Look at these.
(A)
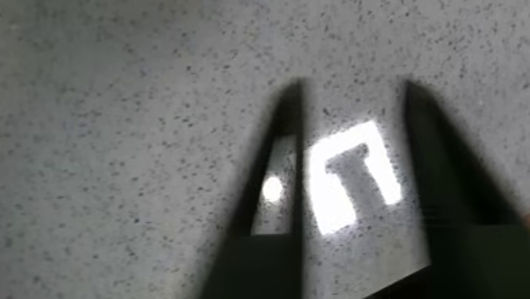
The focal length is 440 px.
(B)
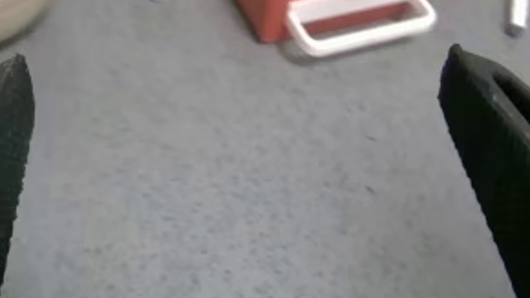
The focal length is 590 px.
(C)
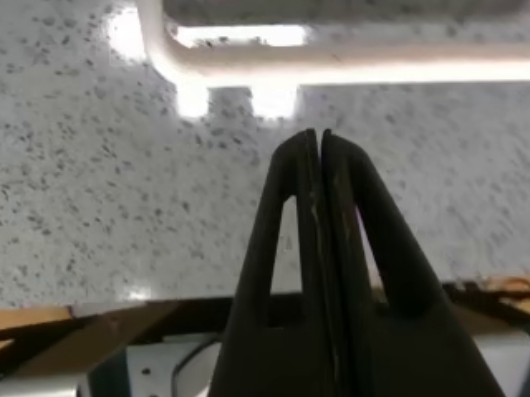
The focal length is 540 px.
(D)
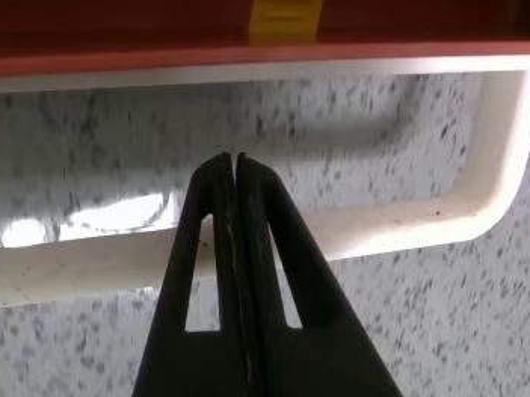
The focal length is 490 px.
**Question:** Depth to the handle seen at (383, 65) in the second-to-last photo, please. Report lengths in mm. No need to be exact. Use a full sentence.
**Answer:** The range from the camera to the handle seen at (383, 65) in the second-to-last photo is 173 mm.

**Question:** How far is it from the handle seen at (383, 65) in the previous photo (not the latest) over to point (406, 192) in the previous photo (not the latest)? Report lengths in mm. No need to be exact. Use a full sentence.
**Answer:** The distance of the handle seen at (383, 65) in the previous photo (not the latest) from point (406, 192) in the previous photo (not the latest) is about 89 mm.

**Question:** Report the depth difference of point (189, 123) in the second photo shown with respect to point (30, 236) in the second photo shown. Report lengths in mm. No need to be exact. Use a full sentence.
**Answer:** The distance from the camera to point (189, 123) in the second photo shown minus the distance to point (30, 236) in the second photo shown comes out to 88 mm.

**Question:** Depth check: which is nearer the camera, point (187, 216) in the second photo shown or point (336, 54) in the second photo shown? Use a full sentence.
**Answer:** Between point (187, 216) in the second photo shown and point (336, 54) in the second photo shown, the one closer to the camera is point (187, 216) in the second photo shown.

